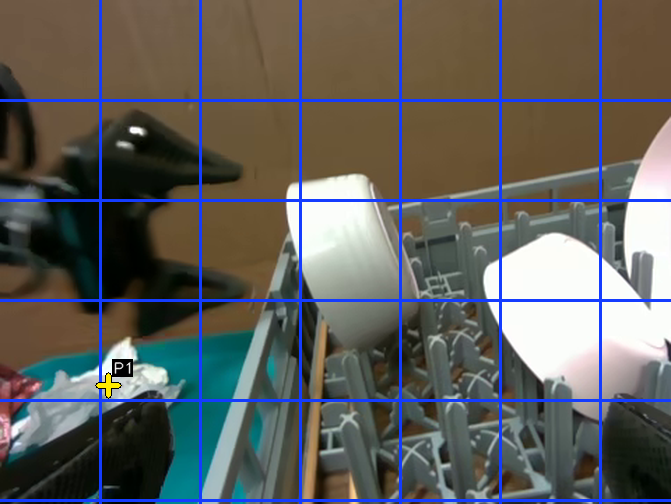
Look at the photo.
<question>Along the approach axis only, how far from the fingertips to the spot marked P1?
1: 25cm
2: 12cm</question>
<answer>1</answer>
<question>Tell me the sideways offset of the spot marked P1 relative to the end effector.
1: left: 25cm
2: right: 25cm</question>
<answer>1</answer>
